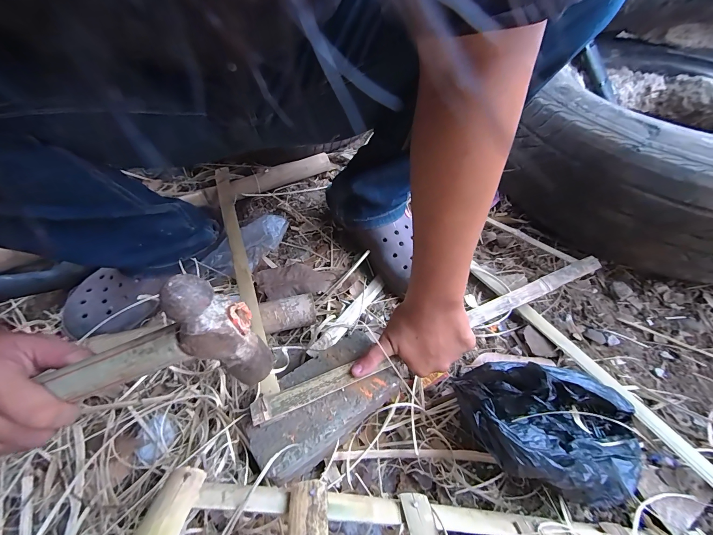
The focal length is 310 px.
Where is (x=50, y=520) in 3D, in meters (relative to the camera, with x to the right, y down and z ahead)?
(-0.282, 0.234, 0.288)

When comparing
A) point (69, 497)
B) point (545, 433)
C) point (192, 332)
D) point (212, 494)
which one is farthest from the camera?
point (545, 433)

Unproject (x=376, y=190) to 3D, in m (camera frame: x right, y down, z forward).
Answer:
(0.028, -0.108, 0.439)

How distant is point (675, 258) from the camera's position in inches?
17.45

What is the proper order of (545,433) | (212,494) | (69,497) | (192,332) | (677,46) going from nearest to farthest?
(192,332)
(212,494)
(69,497)
(545,433)
(677,46)

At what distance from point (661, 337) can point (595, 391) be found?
0.646 feet

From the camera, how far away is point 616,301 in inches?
19.22

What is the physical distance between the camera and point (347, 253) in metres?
0.550

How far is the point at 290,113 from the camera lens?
37.4 centimetres

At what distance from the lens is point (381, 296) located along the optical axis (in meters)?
0.500

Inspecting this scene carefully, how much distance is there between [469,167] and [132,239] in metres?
0.421

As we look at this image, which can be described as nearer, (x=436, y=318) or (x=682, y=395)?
(x=436, y=318)

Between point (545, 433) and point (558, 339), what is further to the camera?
point (558, 339)

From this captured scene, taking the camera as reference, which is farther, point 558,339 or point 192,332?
point 558,339

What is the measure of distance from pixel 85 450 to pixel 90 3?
0.424m

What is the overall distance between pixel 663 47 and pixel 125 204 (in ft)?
3.556

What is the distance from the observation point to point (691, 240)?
41.5 cm

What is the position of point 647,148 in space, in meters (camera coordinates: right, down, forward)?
(0.374, -0.153, 0.401)

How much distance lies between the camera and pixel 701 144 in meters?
0.387

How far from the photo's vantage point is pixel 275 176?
25.18 inches

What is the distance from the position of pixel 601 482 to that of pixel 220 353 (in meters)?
0.358

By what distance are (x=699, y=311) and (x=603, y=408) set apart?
278 mm

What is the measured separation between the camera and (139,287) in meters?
0.441
